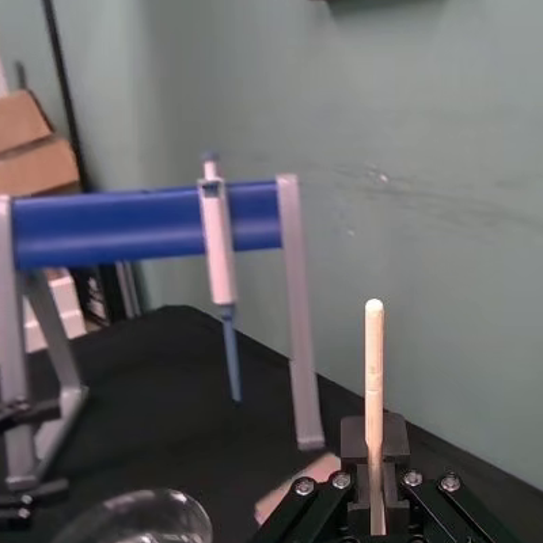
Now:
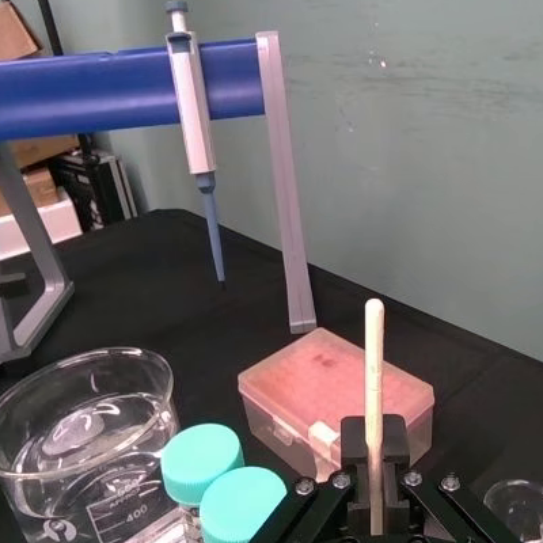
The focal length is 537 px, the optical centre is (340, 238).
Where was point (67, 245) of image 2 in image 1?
[80, 342]
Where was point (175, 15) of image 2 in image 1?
[208, 164]
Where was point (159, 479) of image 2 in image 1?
out of view
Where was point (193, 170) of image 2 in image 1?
[216, 299]
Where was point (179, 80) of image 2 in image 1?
[209, 221]
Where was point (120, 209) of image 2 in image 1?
[119, 291]
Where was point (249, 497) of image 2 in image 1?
out of view
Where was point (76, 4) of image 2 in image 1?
[91, 94]
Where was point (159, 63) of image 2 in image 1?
[190, 202]
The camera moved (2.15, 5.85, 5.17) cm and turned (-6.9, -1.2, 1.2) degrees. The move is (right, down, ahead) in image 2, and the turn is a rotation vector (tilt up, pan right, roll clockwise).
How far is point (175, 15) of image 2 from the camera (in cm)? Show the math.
Match in image 1: (208, 164)
Lens distortion: small
With the camera's turn undone = (208, 164) rotated by (6.9, 1.2, -1.2) degrees = (215, 100)
Disparity in y = 100 − 15 = 85 px
Pixels from centre = 100 − 238 = -138 px
Depth = (focal length × move down − pixels from centre × move ahead) / disparity = (537 × 5.85 − (-138) × 5.17) / 85 = (3141.45 − (-713.46)) / 85 = 3854.91 / 85 = 45.4 cm
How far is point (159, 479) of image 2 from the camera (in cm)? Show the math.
Match in image 1: out of view, so can't triangulate
Depth ≈ 25.9 cm
